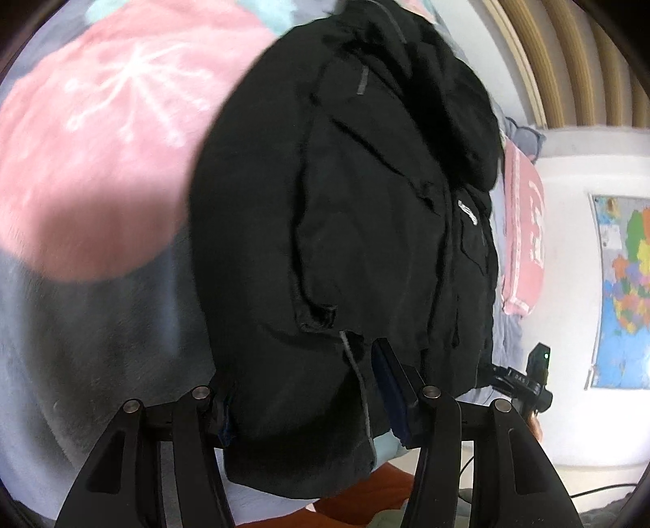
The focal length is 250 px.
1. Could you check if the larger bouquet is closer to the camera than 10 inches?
Not in this picture
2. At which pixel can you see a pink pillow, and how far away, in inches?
(524,236), 25.2 inches
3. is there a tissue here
Nope
